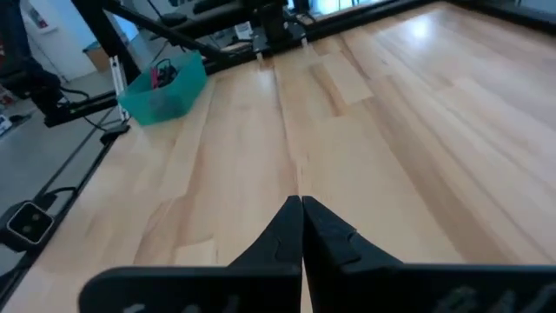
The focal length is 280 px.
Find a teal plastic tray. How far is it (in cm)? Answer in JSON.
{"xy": [159, 104], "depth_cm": 52.4}
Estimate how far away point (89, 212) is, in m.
0.390
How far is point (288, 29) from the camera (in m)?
0.661
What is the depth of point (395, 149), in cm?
31.2
